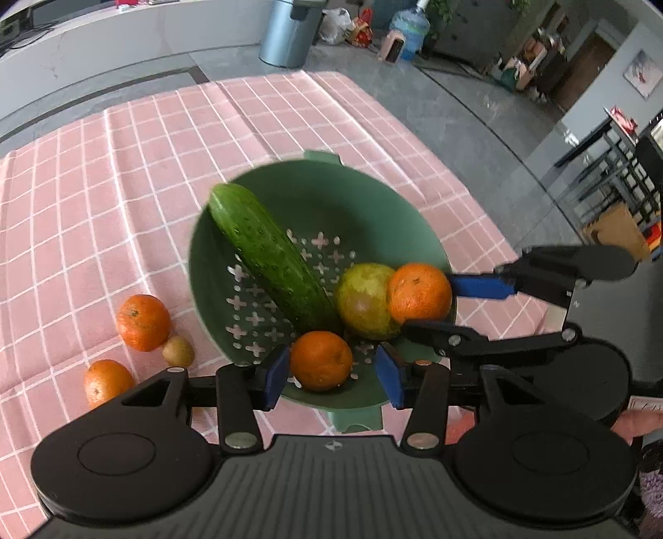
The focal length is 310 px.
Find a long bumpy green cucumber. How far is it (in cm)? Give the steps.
Pixel: (265, 249)
Opposite edges: (253, 276), (295, 246)
Span in pixels = sqrt((295 - 253)^2 + (276 - 246)^2) = 52 px
Actual span ≈ 3.6 cm
Distance from the camera = focal length * actual span / span in pixels = 310 * 3.6 / 52 = 21.5 cm
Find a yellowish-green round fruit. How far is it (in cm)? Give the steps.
Pixel: (362, 285)
Opposite edges: (363, 263), (369, 339)
Span in pixels = sqrt((369 - 363)^2 + (339 - 263)^2) = 76 px
Actual span ≈ 6.1 cm
Distance from the camera = focal length * actual span / span in pixels = 310 * 6.1 / 76 = 24.9 cm
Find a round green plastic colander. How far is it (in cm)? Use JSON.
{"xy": [342, 217], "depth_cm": 29.1}
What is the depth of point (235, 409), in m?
0.073
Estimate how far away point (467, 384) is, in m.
0.089
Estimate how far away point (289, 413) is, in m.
0.225
